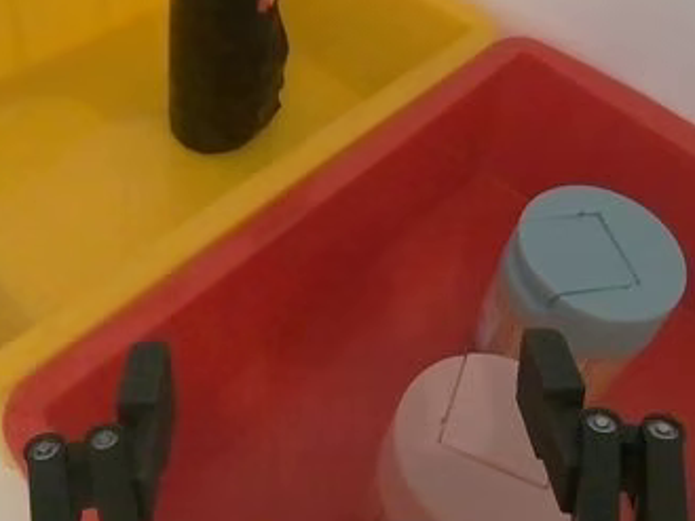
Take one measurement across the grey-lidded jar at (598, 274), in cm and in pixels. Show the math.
Physical span ≈ 4.7 cm
Opposite edges: (517, 224), (668, 318)
Span in the image = √((668 − 517)² + (318 − 224)²) = 178 px
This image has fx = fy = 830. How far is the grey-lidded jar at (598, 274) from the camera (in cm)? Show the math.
Distance = focal length × physical span / span in the image = 830 × 4.7 / 178 = 21.9 cm
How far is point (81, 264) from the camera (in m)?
0.32
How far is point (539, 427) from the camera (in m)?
0.16
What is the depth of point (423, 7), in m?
0.35
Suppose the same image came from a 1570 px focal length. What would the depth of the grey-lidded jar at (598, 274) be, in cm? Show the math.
Distance = focal length × physical span / span in the image = 1570 × 4.7 / 178 = 41.5 cm
